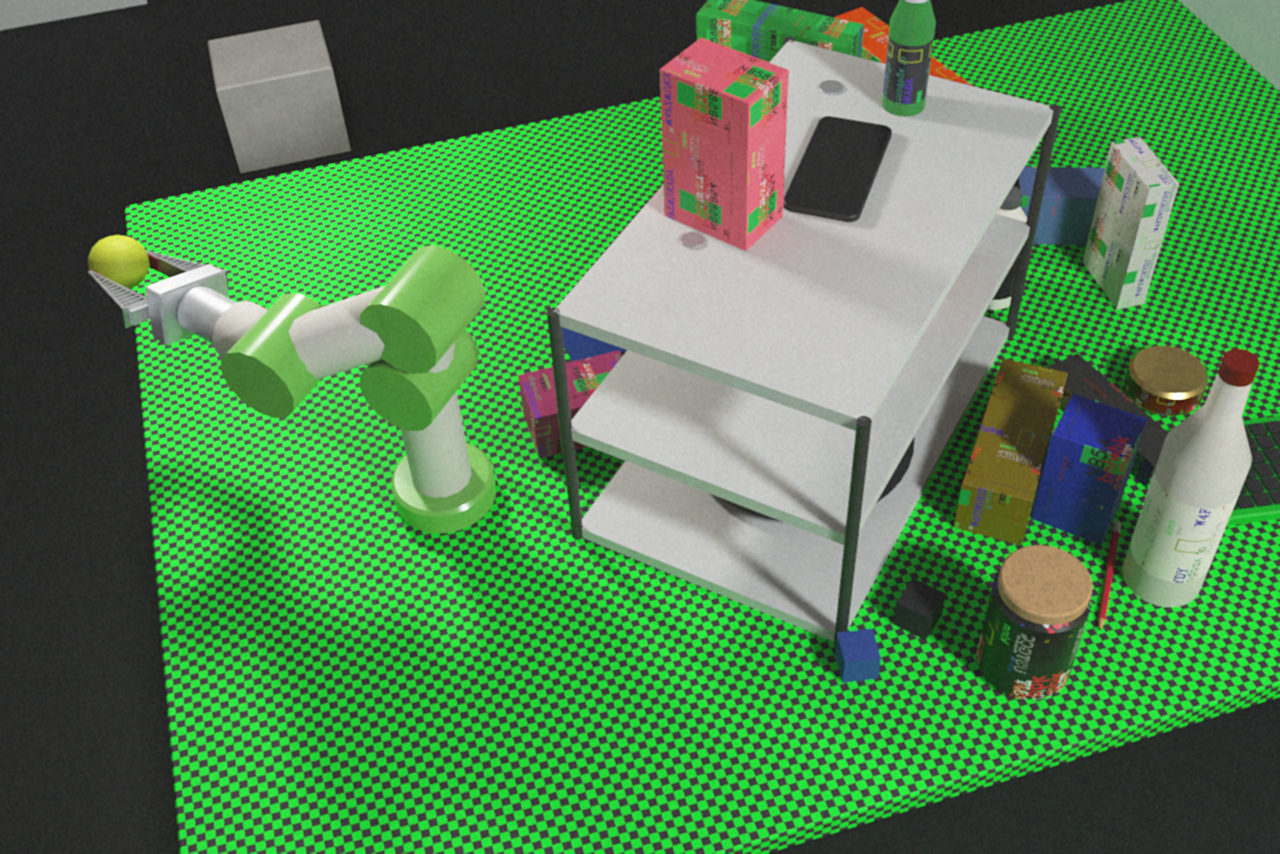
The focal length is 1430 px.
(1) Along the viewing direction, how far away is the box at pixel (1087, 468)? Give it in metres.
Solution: 1.41
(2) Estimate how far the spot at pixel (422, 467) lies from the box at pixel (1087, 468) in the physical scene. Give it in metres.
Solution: 0.67
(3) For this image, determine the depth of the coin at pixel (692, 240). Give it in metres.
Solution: 1.33
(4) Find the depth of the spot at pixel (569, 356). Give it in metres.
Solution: 1.69
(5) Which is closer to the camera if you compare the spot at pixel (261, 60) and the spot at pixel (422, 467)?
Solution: spot at pixel (422, 467)
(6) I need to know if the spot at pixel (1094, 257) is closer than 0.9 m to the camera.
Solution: nope
